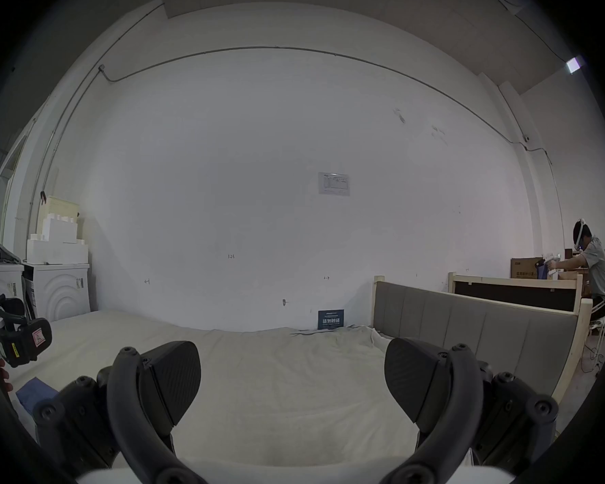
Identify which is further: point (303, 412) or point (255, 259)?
point (255, 259)

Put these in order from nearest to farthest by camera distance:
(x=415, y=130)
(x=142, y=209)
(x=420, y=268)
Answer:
(x=142, y=209), (x=420, y=268), (x=415, y=130)

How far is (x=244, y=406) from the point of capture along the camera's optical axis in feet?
1.36

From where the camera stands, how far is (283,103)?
1.30 meters

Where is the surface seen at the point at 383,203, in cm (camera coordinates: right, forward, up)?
(60.1, 134.0, 28.8)

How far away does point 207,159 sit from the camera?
3.890 ft

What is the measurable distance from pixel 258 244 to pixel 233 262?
196 millimetres

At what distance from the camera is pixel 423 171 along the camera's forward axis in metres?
1.43

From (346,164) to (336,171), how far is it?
0.10m

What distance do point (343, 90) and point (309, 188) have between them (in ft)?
3.55

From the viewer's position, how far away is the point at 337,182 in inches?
51.21

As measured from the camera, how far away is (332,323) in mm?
1202

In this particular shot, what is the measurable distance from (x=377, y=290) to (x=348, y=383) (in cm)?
70.4

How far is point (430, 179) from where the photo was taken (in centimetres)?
144.1

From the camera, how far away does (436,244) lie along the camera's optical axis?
4.548 ft

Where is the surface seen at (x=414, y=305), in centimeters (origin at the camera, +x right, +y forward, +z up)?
(51.2, 75.7, -28.4)

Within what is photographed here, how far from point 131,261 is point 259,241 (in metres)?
0.99

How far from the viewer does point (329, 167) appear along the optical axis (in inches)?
51.25

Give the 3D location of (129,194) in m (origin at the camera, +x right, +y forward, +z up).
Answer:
(-1.330, 1.075, 0.388)

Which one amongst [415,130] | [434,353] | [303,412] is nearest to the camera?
[434,353]

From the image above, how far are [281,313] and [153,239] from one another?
1026 millimetres

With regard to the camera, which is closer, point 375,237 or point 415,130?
point 375,237
